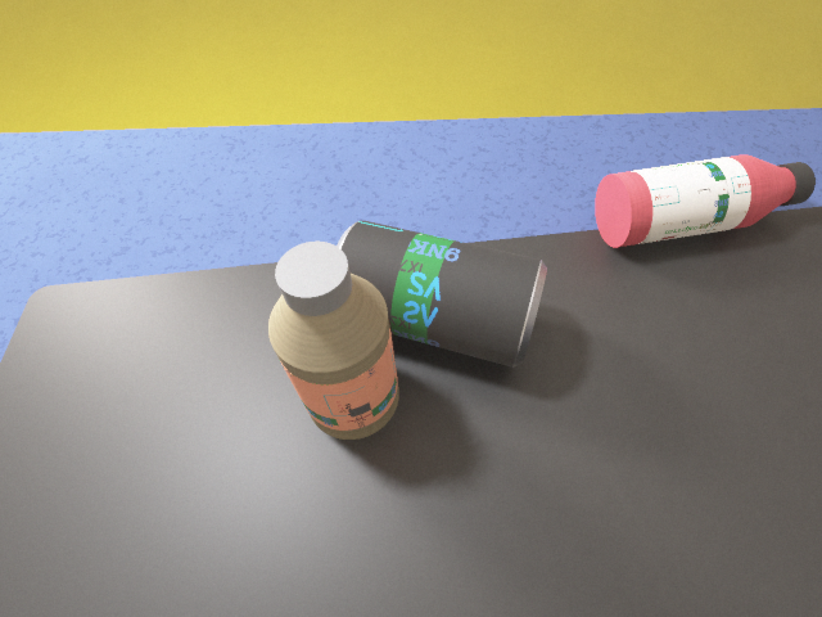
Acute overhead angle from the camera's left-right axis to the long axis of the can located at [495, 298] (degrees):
19
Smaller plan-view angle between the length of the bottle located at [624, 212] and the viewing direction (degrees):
84
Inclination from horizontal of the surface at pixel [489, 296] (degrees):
28
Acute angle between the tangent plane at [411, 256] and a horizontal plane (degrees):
6
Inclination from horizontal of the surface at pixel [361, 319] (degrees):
58
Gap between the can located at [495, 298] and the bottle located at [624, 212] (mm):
75
